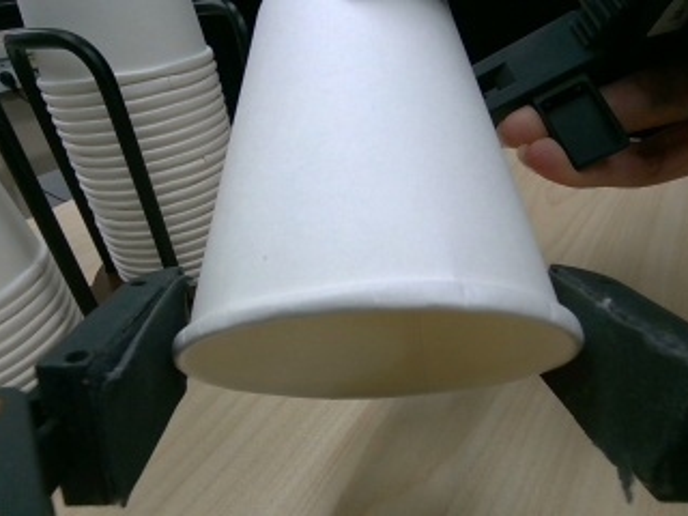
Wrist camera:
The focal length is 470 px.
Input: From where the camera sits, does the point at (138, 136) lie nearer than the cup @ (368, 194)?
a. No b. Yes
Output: a
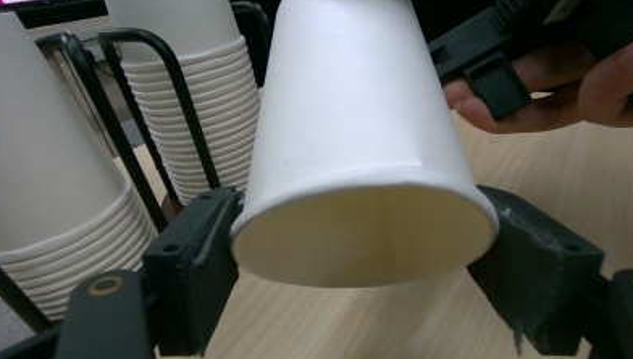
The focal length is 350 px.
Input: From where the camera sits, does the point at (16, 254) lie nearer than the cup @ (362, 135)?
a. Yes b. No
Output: b
